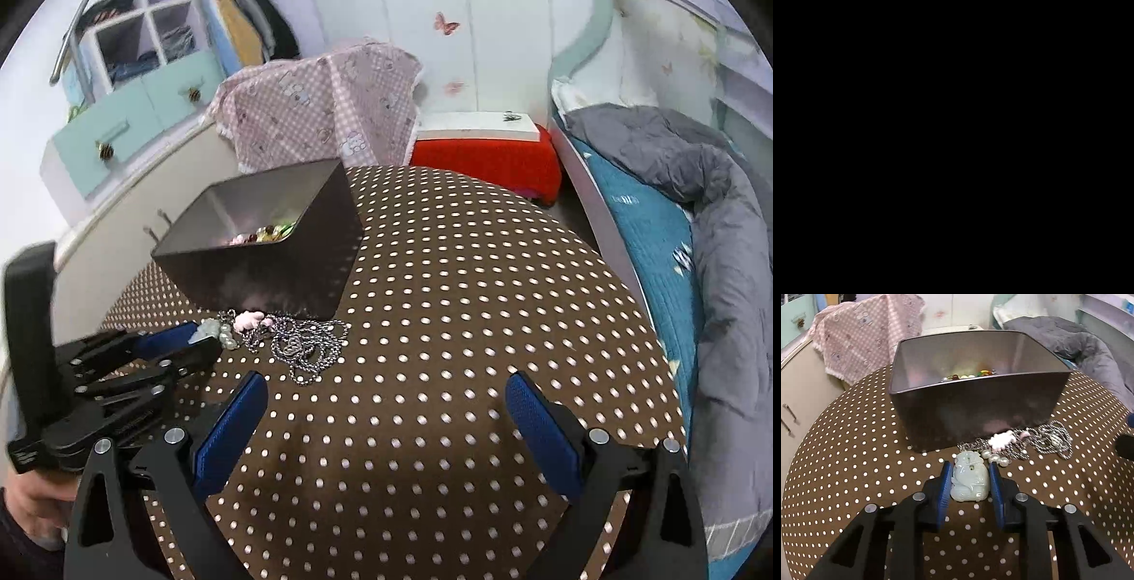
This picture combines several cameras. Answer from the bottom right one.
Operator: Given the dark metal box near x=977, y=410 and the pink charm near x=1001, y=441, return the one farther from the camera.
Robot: The pink charm.
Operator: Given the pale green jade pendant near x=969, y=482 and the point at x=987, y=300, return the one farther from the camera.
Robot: The point at x=987, y=300.
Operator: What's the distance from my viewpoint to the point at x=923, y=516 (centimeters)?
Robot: ~7.1 cm.
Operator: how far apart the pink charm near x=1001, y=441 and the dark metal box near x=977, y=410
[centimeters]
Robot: ~4.0 cm.
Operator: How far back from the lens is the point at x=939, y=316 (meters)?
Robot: ~1.187 m.
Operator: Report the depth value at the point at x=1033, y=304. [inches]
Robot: ~43.6 in.
